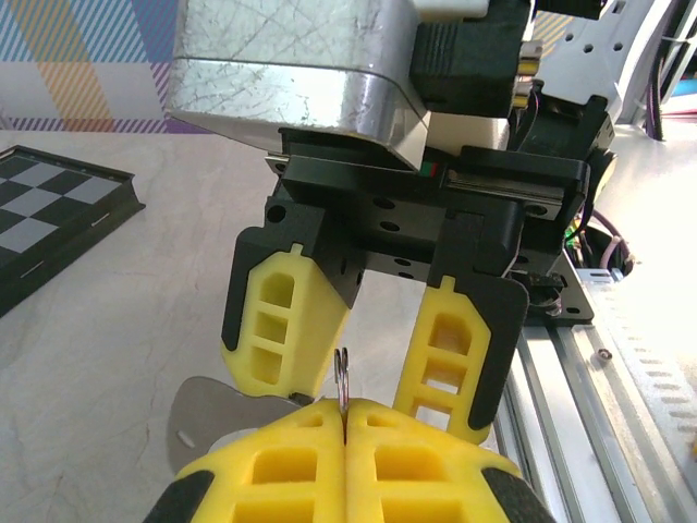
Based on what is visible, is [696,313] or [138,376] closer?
[138,376]

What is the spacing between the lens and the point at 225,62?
0.071m

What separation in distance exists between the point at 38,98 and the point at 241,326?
0.769m

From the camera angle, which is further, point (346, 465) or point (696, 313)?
point (696, 313)

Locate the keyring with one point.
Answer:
(343, 384)

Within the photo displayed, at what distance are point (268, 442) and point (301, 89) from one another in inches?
2.29

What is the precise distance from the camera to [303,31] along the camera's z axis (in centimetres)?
6.5

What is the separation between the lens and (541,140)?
1.047 ft

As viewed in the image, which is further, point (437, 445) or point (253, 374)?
point (253, 374)

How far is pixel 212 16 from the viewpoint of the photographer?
0.229ft

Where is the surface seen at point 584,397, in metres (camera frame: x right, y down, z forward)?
(0.175, 0.097, 0.307)

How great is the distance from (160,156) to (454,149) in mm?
540

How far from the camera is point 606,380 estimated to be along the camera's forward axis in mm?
316

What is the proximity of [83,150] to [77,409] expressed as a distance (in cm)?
42.0

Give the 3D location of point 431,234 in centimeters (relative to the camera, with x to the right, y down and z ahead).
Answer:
(2.8, -0.9, 13.2)

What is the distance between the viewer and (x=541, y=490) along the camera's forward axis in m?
0.260

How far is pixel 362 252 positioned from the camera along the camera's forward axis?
0.163 metres

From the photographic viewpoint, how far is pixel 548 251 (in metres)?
0.133
